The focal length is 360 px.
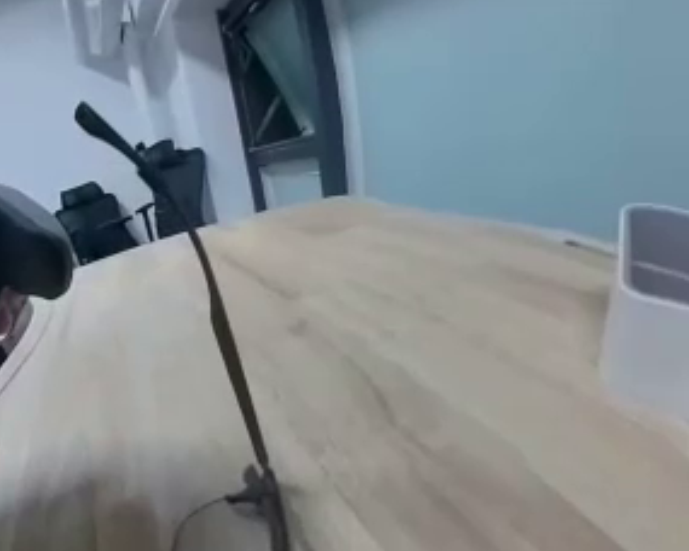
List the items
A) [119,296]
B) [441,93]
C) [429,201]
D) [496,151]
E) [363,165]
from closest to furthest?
[119,296]
[496,151]
[441,93]
[429,201]
[363,165]

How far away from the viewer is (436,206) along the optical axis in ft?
4.207

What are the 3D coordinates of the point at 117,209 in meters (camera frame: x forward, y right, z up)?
(2.678, -1.769, 0.635)

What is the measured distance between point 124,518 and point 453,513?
0.146m

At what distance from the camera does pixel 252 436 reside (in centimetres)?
17.0

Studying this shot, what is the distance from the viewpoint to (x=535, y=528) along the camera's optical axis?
116mm

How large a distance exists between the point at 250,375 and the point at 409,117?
1.240m

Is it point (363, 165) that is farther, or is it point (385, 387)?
point (363, 165)

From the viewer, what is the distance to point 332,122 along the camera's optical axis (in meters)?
1.554

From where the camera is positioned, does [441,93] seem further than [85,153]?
No

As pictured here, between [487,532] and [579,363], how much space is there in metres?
0.152

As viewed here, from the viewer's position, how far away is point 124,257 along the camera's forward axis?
0.703 m

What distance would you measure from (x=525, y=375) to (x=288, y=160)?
1991mm

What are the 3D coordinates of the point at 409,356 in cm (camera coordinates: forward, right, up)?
(24.0, 4.4, -5.1)

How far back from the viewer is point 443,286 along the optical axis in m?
0.355

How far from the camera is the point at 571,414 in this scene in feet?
0.585

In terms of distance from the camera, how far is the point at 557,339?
254mm

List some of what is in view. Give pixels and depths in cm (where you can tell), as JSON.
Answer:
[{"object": "thin glasses", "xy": [257, 489]}, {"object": "counter", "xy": [533, 484], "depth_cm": 13.6}]
